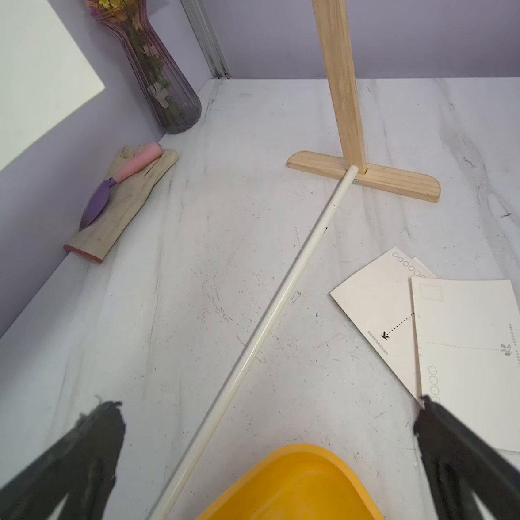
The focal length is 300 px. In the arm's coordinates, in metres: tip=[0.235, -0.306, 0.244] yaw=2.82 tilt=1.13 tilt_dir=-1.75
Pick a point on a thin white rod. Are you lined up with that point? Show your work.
Thin white rod: pixel (238, 373)
Going straight down, the gripper lands at: (337, 458)
Error right in the picture ≈ -0.100 m
Error up in the picture ≈ 0.076 m
Picture right, in the arm's axes = (cos(yaw), sin(yaw)) = (cos(2.82), sin(2.82)) = (-0.949, 0.316)
Picture up, in the arm's axes = (-sin(yaw), cos(yaw)) = (-0.316, -0.949)
Move = error right × picture right + error up × picture up = -0.100 × (-0.949, 0.316) + 0.076 × (-0.316, -0.949) = (0.071, -0.104) m
New position = tip + move = (0.235, -0.306) + (0.071, -0.104) = (0.306, -0.410) m
Length of the move = √(0.071² + (-0.104)²) = 0.126 m
Lined up (within 0.02 m)? 0.126 ≥ 0.02, so no
